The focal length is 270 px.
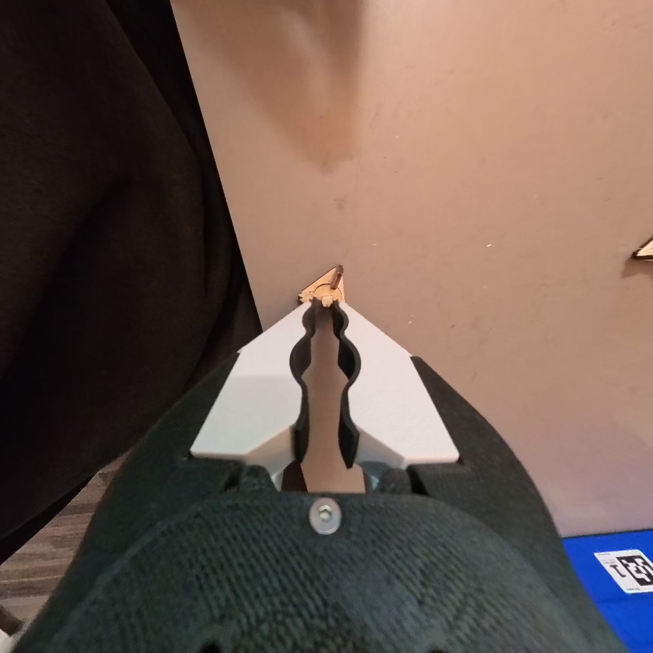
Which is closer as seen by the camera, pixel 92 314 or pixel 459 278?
pixel 92 314

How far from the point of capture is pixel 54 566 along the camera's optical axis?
1.509 metres

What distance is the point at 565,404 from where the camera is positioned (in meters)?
0.210

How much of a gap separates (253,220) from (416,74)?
0.107 m

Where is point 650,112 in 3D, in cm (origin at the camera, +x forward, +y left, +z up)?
(13.8, -16.3, 10.8)

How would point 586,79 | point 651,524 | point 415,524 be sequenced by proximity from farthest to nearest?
point 651,524 > point 586,79 > point 415,524

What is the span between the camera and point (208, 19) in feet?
0.406

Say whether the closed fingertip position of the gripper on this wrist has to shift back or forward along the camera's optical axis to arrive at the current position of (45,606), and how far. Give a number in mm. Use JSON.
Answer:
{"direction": "back", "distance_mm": 110}

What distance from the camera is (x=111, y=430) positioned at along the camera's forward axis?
0.158 m

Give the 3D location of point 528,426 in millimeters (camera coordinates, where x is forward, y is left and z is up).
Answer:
(218, -161, -80)

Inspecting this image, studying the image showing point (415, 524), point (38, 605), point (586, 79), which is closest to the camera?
point (415, 524)

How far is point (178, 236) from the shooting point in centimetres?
15.3

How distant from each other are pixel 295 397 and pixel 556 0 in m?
0.203

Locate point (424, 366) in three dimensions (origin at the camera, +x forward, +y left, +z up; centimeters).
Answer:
(9.0, -3.2, -1.3)

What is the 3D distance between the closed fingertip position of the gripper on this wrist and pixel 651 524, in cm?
39.5

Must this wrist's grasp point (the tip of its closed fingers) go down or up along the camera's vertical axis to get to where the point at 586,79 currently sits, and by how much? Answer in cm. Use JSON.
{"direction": "up", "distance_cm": 10.5}

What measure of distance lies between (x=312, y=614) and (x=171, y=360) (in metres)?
0.170

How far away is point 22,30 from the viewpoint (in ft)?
0.308

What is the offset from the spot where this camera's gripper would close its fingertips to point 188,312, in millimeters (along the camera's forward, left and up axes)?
(20, 87, -6)

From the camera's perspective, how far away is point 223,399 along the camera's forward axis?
7.8 cm

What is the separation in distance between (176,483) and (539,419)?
0.257m

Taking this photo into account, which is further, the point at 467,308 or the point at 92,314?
the point at 467,308

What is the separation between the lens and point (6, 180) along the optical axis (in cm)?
9.5

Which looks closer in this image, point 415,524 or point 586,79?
point 415,524

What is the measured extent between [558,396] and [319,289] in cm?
19.8

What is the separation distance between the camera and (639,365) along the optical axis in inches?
7.72

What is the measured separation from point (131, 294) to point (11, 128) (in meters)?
0.074
